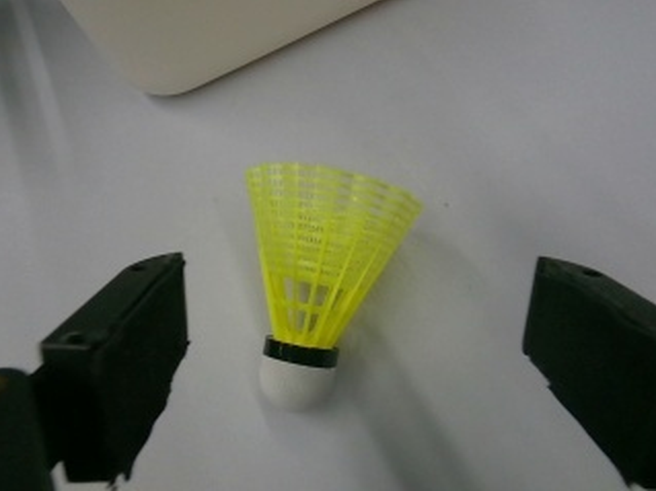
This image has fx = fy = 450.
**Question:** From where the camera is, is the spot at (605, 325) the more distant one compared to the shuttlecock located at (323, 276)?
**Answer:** No.

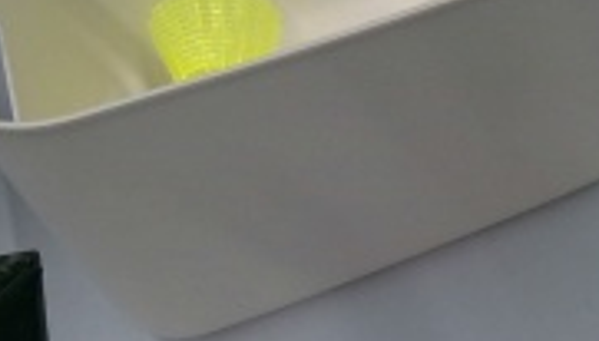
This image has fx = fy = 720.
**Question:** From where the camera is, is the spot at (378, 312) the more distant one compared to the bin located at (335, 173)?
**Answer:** Yes.

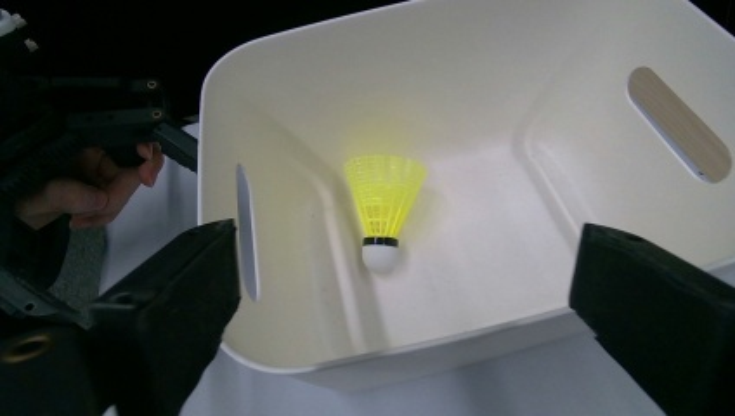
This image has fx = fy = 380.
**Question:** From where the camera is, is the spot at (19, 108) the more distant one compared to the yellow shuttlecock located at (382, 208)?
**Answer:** No.

